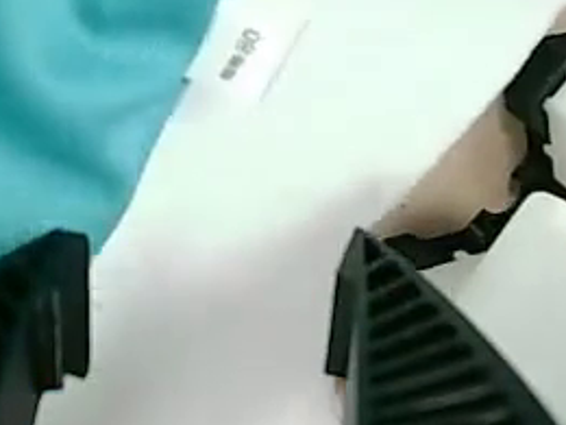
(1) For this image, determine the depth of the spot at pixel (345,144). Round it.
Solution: 19 centimetres
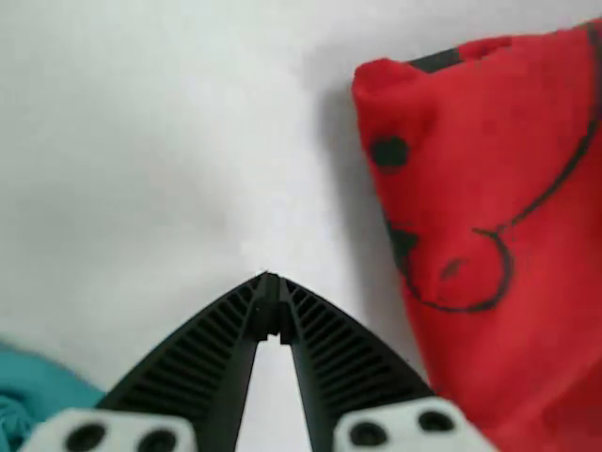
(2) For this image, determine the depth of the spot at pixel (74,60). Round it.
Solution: 13 centimetres
